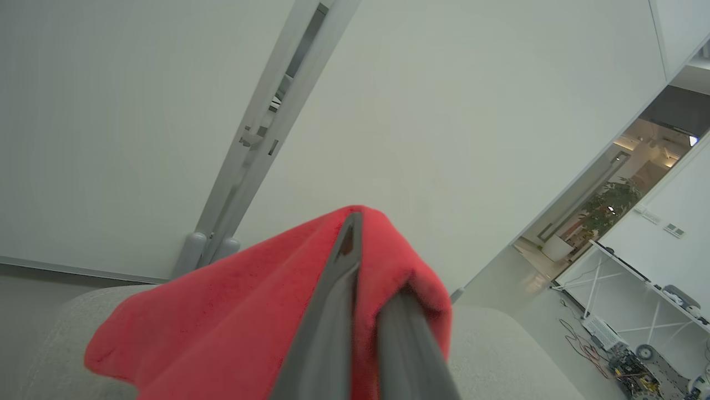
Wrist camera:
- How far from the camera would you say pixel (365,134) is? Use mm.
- 578 mm
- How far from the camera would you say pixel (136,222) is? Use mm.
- 521 mm
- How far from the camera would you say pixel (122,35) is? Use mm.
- 360 mm
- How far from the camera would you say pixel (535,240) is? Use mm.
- 4047 mm
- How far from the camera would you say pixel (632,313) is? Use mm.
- 2497 mm
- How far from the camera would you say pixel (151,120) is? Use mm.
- 433 mm
